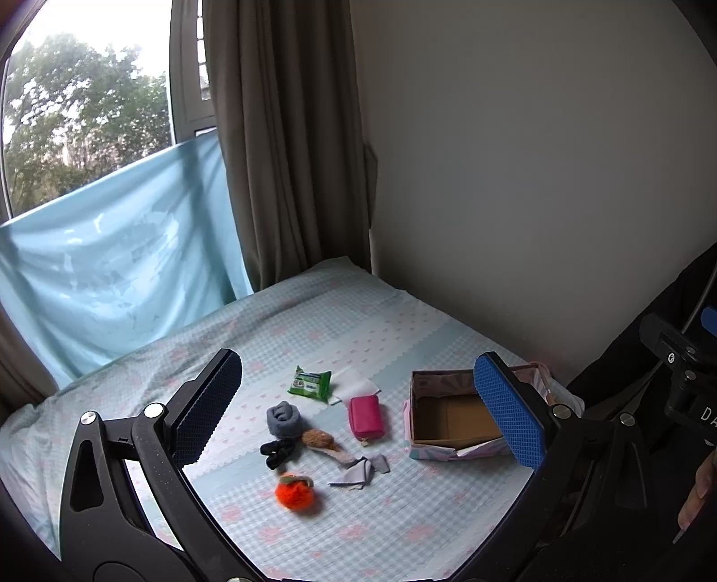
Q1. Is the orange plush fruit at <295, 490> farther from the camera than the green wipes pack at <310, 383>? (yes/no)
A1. No

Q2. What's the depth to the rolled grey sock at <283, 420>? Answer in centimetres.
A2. 56.9 centimetres

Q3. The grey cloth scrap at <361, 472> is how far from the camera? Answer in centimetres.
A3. 50.2 centimetres

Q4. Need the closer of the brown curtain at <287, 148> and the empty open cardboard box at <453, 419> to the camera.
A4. The empty open cardboard box

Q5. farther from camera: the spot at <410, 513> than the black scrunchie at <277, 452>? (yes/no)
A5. No

